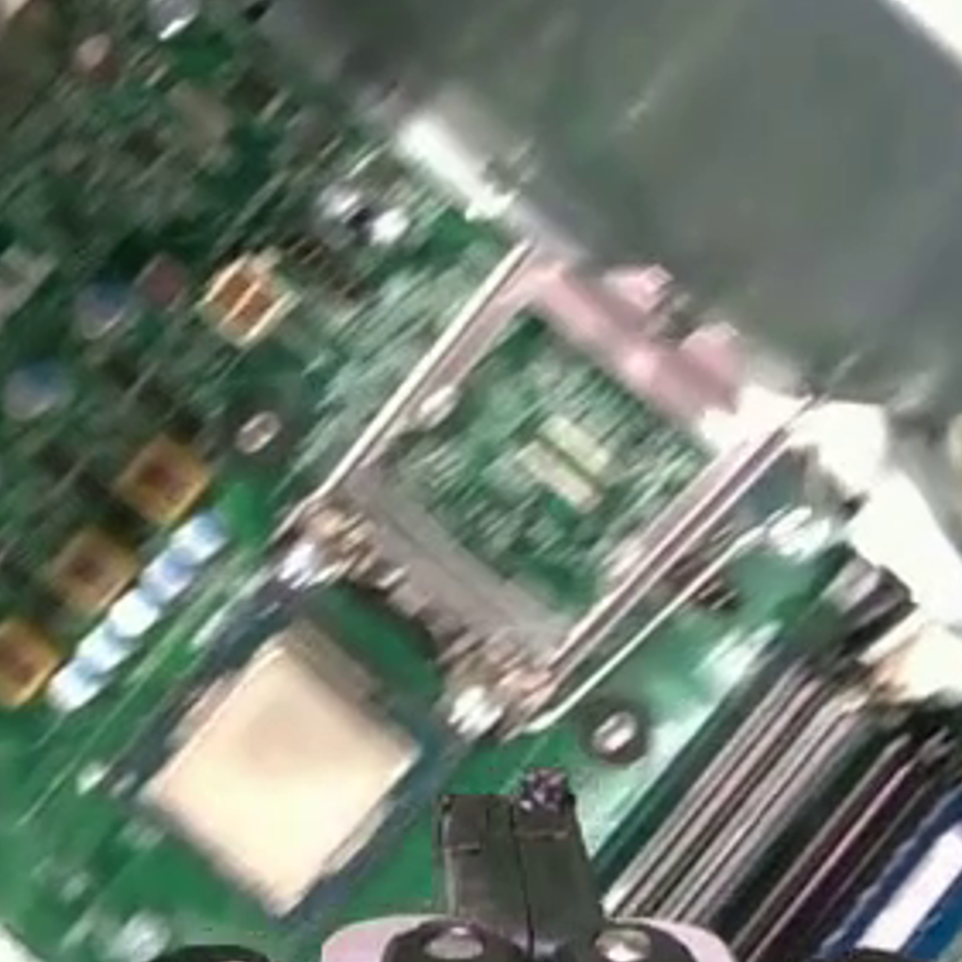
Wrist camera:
Quick one: is the cpu under 2 cm wide? Yes or no?
No
Could you tell me how far apart the open socket at (535, 474) and the cpu at (279, 758) really are in cm? A rough figure will do. Number only.
6
